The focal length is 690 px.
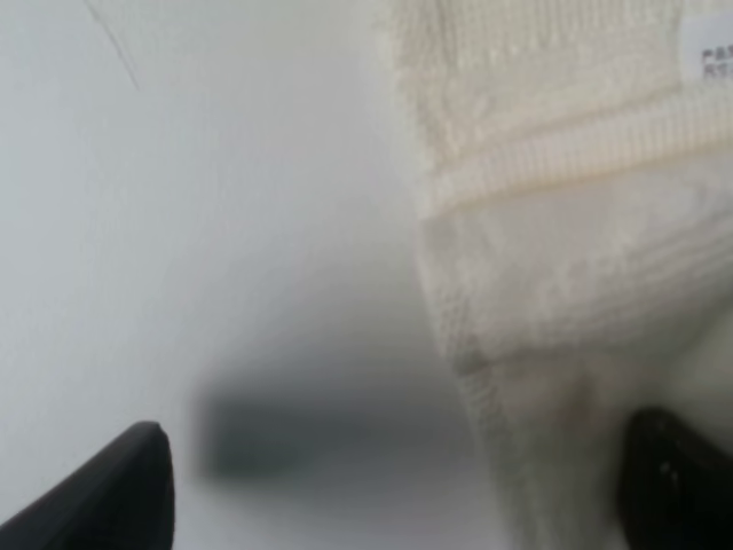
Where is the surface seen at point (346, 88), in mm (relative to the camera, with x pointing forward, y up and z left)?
(101, 27, 3)

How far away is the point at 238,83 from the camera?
0.102 meters

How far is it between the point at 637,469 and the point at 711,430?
0.015 metres

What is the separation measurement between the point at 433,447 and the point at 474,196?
0.142 ft

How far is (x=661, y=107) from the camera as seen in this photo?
0.100 meters

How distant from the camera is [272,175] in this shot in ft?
0.348

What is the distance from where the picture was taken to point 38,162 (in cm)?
10.9

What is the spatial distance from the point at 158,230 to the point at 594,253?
6.7cm

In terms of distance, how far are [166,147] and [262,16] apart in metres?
0.024

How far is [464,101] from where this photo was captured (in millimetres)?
102

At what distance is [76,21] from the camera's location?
0.102 m

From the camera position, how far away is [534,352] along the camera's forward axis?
0.354 ft

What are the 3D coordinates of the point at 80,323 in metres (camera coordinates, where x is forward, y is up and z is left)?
(0.116, -0.009, 0.047)

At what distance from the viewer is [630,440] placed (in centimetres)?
10.7

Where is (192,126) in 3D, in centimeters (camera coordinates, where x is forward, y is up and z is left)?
(10.5, 2.2, 2.6)

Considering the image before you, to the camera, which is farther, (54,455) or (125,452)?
(54,455)

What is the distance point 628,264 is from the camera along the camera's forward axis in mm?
101

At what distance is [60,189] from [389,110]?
5.3 cm
